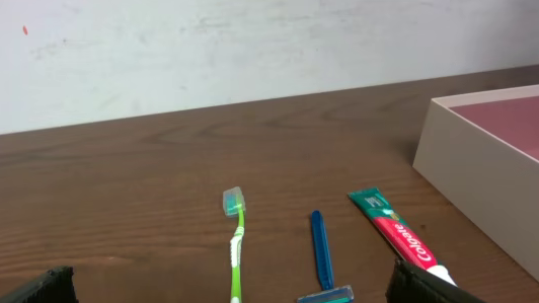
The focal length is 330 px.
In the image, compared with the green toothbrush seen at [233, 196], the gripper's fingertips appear lower.
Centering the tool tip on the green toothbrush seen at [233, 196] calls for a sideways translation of 0.9cm right.
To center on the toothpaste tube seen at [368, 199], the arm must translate right.
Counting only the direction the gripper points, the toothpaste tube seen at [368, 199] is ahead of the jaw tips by 22.9cm.
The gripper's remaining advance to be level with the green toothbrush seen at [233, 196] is 24.9cm.
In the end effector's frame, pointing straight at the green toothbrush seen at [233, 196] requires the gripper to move down.
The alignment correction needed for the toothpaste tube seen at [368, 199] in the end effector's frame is 15.3cm right and 11.5cm down.
